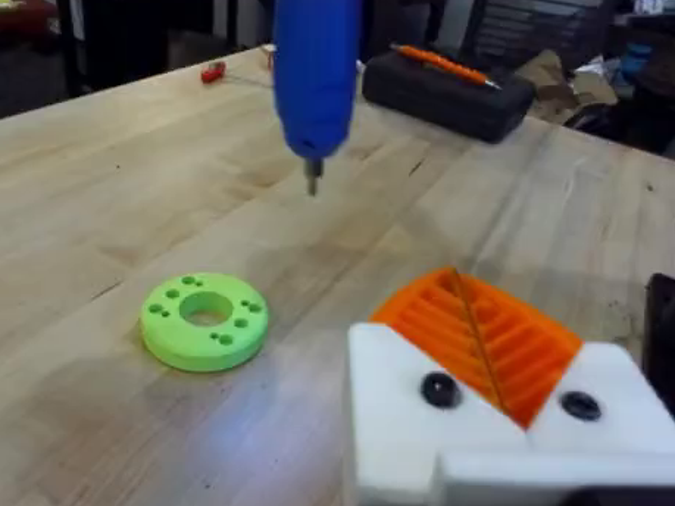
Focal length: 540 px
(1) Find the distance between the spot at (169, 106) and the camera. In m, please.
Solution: 0.712 metres
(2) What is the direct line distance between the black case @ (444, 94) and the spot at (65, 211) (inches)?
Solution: 20.9 inches
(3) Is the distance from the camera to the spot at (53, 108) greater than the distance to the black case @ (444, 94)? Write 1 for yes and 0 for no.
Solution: 0
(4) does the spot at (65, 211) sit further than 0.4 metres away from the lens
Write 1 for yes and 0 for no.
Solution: 1
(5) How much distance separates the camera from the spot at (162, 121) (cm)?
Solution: 67.0 centimetres
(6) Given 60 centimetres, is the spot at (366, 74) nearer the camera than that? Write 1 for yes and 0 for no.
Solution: 0
